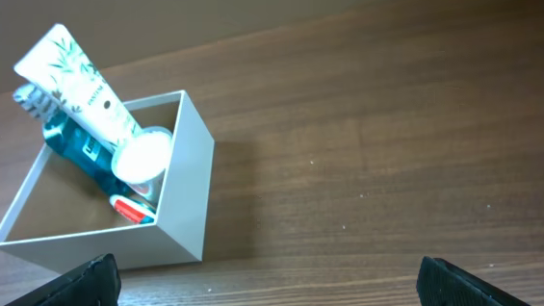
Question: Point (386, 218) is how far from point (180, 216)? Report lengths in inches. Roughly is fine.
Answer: 9

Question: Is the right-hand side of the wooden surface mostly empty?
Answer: Yes, the right-hand side of the surface is mostly clear.

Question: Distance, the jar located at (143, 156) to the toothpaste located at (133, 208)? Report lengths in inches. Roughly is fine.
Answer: 3

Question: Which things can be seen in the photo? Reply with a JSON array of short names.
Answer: ["open box", "tube with a leaf design", "bottle with a clear cap", "round-lidded container", "item with a red patch", "wooden surface", "gripper fingers"]

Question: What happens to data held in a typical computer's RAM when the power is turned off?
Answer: It is lost, because ordinary RAM only keeps data while it has power.

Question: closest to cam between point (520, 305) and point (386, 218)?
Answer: point (520, 305)

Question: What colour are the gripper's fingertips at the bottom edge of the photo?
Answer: Black

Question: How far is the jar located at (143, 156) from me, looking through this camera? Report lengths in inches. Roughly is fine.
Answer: 14

